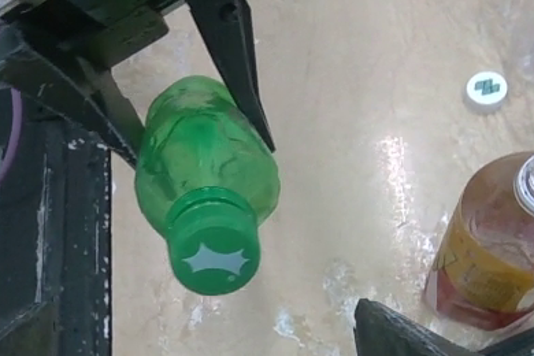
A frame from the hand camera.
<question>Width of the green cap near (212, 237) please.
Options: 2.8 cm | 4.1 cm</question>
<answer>2.8 cm</answer>
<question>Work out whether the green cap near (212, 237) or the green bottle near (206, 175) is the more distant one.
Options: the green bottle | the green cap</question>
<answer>the green bottle</answer>
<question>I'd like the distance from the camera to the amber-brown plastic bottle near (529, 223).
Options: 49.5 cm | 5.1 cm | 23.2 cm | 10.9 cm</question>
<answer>23.2 cm</answer>
